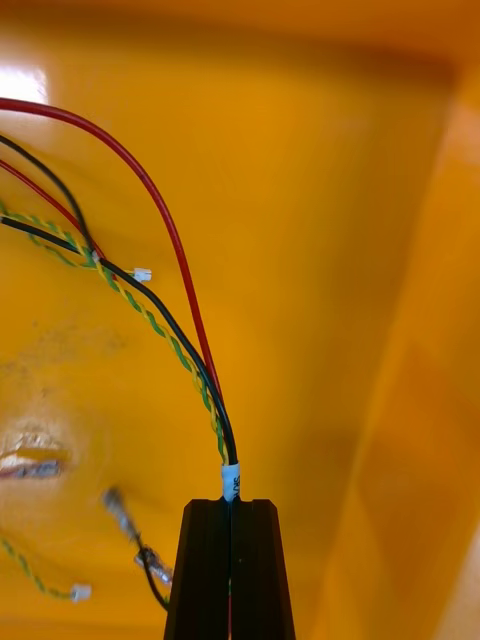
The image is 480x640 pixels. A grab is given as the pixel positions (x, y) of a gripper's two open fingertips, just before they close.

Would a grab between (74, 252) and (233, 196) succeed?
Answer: No

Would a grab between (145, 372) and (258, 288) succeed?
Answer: Yes

